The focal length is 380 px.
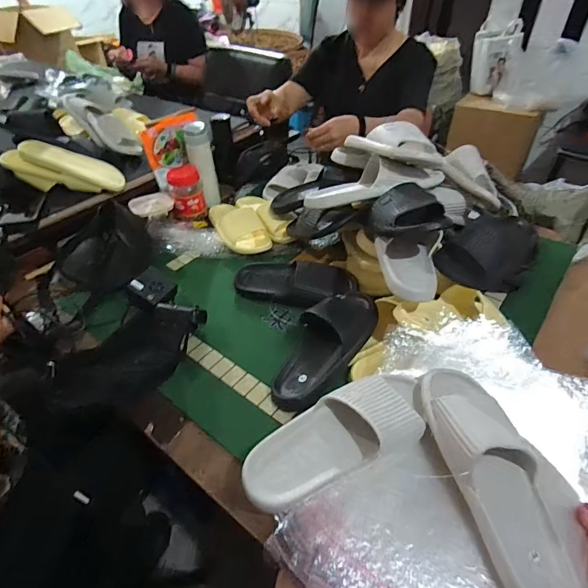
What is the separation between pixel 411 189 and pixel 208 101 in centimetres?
136.8

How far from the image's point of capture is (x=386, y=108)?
3.832 ft

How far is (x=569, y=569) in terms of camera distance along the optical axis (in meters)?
0.404

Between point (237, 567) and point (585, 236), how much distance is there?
1326 mm

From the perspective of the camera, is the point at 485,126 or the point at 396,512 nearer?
the point at 396,512

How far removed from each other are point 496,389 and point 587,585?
0.767 feet

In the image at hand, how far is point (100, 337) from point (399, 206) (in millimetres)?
605

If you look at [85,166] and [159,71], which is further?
[159,71]

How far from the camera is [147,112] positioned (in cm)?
147.8

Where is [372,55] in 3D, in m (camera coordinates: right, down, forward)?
(0.237, -0.715, 1.145)

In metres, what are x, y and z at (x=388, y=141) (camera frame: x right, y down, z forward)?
(0.176, -0.281, 0.703)

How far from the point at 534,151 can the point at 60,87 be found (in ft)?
7.592

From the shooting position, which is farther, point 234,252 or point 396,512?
point 234,252

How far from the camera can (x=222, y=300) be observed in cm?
82.8

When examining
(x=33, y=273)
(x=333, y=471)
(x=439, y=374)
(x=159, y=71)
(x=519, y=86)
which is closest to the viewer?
(x=333, y=471)

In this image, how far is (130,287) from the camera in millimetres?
760

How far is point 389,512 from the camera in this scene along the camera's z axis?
17.54 inches

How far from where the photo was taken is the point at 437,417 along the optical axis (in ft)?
1.598

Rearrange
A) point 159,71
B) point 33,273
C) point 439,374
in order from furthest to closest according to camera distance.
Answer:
point 159,71 → point 33,273 → point 439,374

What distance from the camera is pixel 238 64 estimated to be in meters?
1.608

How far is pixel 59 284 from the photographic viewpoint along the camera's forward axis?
34.00 inches

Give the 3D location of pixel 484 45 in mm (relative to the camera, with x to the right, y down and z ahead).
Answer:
(935, -1219, 1866)

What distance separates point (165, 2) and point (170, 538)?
6.430 ft
